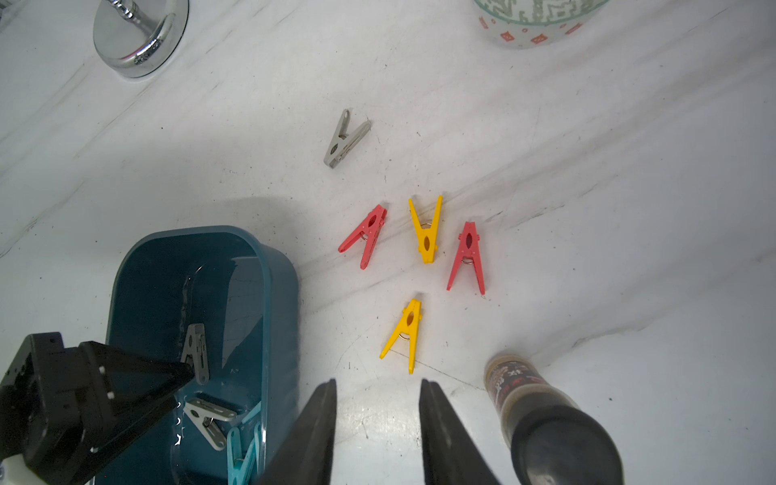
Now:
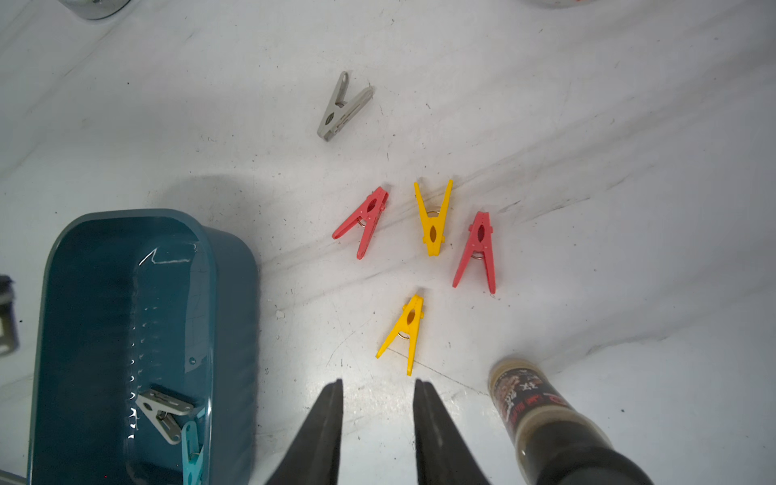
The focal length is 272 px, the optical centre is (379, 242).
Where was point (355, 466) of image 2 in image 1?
[364, 464]
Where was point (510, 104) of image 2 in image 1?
[489, 129]
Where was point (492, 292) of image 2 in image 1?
[483, 294]
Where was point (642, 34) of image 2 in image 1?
[597, 65]
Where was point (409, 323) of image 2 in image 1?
[408, 324]
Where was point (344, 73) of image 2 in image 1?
[346, 110]
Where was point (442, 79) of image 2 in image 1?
[429, 111]
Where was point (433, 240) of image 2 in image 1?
[427, 249]
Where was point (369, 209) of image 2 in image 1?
[370, 224]
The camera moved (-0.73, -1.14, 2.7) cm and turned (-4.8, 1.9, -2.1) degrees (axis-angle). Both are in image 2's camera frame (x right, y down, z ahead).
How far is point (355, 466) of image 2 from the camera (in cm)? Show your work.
Match in image 1: (364, 464)
Lens distortion: small, but non-square pixels can throw off triangulation
Estimated depth ≈ 21.7 cm
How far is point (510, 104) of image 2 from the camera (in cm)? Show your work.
Match in image 1: (489, 129)
Lens distortion: small, but non-square pixels can throw off triangulation
Estimated depth ≈ 21.2 cm
